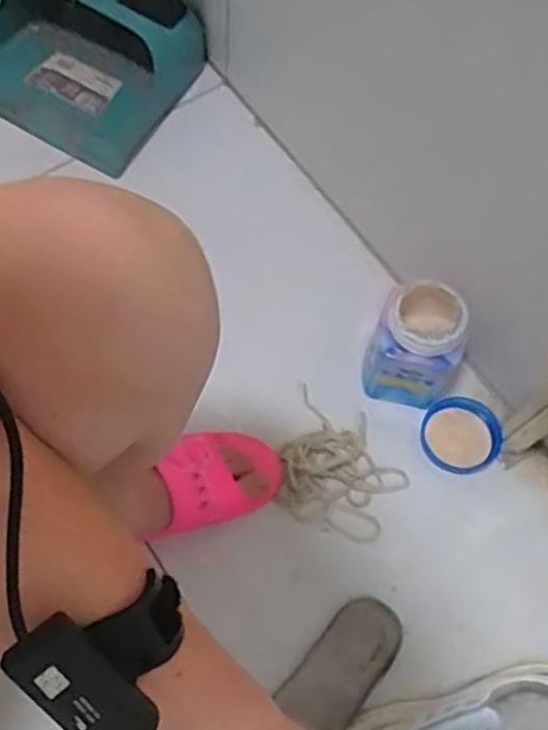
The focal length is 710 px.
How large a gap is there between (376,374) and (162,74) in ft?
1.479

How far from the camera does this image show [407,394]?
741mm

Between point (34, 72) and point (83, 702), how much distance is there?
817 millimetres

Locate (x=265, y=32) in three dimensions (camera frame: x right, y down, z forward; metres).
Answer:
(-0.013, -0.354, 0.834)

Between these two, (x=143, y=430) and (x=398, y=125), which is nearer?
(x=143, y=430)

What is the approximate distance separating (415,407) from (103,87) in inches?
21.04

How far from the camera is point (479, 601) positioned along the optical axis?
2.181 ft

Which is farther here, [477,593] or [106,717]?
[477,593]

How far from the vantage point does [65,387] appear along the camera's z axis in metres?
0.294

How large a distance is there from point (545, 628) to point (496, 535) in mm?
95

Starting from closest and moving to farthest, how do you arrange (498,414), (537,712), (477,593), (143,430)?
(143,430) < (537,712) < (477,593) < (498,414)

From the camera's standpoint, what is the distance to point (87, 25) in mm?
904

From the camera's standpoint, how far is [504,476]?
0.735 metres

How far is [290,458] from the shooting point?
28.06 inches

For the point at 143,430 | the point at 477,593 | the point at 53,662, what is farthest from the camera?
the point at 477,593

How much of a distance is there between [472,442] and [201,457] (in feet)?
0.946

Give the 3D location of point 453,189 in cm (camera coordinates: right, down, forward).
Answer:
(19.2, -18.5, 83.4)

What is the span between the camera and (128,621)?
1.012 ft

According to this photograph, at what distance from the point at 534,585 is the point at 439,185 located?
442 millimetres

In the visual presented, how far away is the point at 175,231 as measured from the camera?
318 millimetres

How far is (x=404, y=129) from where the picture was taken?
2.622 ft

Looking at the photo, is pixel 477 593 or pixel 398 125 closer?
pixel 477 593

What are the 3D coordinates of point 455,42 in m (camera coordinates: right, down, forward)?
(0.152, -0.270, 0.675)
